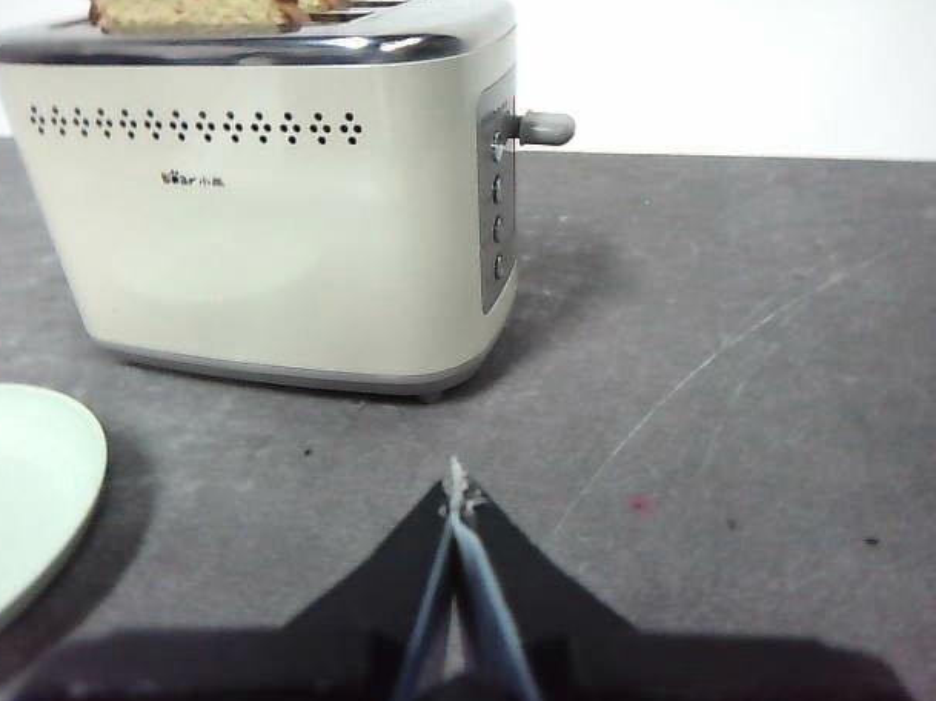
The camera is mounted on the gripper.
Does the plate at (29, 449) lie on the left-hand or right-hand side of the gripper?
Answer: left
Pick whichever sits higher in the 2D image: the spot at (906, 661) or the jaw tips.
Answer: the jaw tips
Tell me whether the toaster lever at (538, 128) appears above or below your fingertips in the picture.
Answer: above
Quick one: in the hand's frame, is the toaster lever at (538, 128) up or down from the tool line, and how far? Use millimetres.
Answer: 56 mm up
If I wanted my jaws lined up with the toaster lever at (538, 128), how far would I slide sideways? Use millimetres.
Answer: 43 mm to the right
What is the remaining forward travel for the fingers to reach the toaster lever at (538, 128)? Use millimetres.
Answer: approximately 258 mm
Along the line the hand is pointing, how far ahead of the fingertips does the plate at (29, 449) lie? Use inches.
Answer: approximately 7.1 in
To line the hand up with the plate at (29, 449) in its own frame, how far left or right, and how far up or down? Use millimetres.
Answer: 204 mm to the left, 87 mm down
